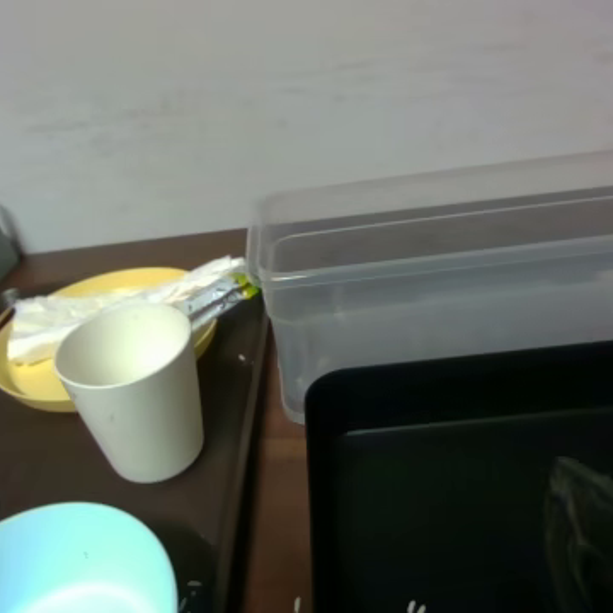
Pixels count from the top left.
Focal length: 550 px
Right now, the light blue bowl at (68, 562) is 201 millimetres from the gripper tips.
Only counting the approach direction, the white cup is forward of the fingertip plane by 155 millimetres.
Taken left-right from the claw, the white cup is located 62 millimetres left.
